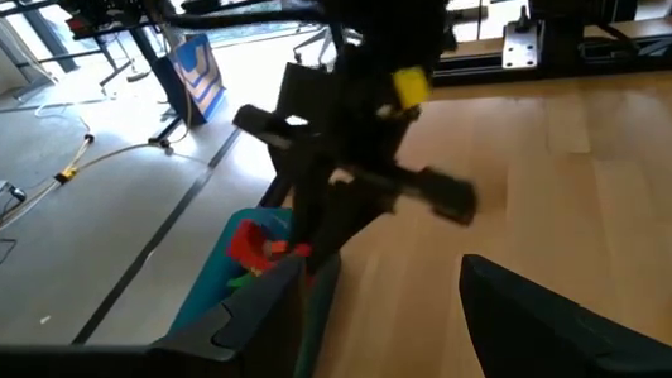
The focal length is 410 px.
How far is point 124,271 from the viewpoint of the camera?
6.363 ft

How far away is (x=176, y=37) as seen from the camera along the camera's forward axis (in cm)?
279.2

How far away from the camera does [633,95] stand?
0.555m

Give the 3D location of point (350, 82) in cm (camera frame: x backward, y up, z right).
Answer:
(-22.8, 5.8, 0.8)

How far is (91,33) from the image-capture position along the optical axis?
234.2 centimetres

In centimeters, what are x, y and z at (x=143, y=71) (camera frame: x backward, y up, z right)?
(-383.9, 109.5, -179.8)

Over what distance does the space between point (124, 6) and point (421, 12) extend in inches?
94.38

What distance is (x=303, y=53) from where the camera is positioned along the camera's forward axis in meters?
3.433

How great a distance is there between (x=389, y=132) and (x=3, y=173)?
3895 mm

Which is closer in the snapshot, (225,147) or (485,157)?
(485,157)

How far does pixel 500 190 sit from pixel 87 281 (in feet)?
6.813

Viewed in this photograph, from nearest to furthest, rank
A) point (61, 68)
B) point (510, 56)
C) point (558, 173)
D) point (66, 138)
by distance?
point (558, 173) < point (510, 56) < point (66, 138) < point (61, 68)

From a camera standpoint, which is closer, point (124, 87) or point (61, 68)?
point (124, 87)

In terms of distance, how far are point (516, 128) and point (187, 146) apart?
252.6 centimetres

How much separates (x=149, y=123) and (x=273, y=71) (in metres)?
1.054

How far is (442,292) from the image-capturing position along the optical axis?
400 millimetres

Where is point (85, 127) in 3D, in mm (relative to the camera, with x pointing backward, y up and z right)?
(-3462, 524, -2126)

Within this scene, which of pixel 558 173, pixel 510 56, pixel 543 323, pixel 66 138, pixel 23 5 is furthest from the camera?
pixel 23 5

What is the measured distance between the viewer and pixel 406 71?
0.890ft

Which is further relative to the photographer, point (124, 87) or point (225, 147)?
point (124, 87)

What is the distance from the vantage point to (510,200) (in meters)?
0.469

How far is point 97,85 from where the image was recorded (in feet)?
12.922

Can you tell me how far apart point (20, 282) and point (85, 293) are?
0.493 m
